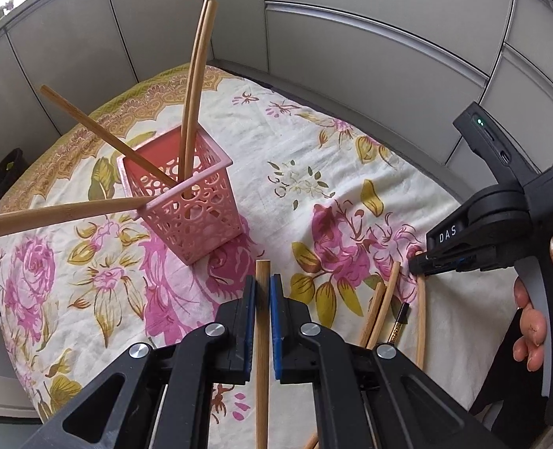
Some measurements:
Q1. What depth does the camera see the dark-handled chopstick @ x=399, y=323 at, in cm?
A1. 19.2 cm

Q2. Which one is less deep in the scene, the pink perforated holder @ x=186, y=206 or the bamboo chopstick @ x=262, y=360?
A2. The bamboo chopstick

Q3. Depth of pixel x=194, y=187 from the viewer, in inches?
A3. 6.4 in

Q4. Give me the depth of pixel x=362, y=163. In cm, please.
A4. 29.0 cm

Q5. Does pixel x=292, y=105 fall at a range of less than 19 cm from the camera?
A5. Nope

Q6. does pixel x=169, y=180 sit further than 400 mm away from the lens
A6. Nope

